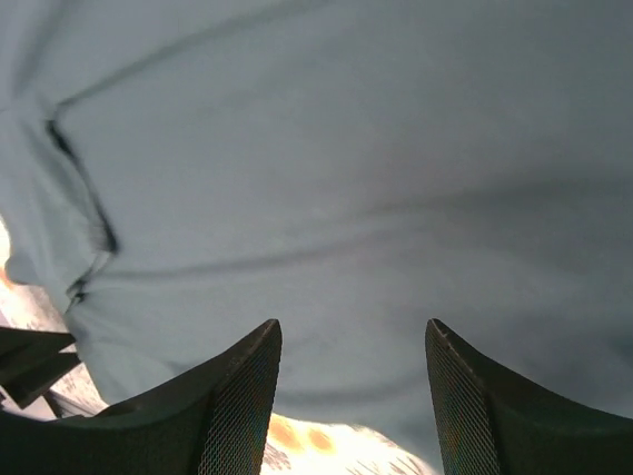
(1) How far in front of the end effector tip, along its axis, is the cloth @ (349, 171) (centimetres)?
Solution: 8.3 centimetres.
